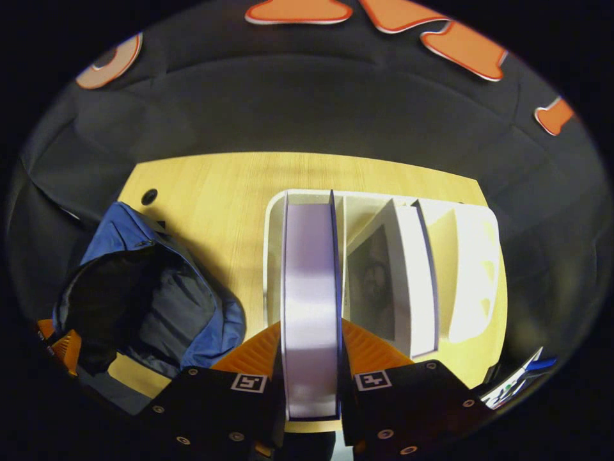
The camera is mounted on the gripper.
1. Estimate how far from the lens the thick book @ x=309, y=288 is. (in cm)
12.2 cm
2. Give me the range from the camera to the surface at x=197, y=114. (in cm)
30.2 cm
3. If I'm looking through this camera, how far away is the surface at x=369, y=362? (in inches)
3.2 in
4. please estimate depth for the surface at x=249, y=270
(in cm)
36.2 cm
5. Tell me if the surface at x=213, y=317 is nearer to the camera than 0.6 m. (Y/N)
Y
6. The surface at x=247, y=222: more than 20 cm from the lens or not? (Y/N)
Y
